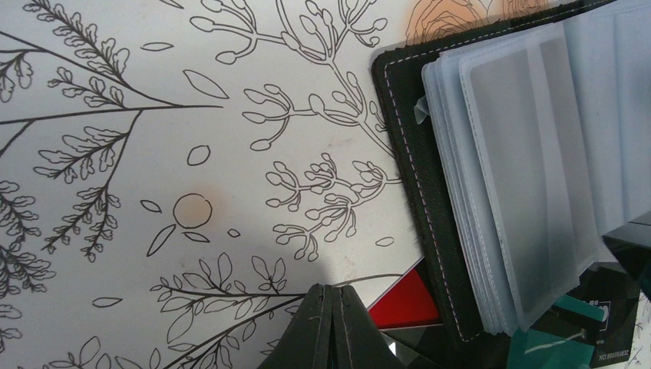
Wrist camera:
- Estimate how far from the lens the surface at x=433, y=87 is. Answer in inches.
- 4 in
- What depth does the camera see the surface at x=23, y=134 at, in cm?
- 7 cm
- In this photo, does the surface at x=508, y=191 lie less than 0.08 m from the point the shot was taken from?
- Nope
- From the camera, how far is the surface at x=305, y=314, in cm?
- 7 cm
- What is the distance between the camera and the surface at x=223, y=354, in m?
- 0.09 m
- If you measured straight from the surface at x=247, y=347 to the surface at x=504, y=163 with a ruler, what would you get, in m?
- 0.09 m
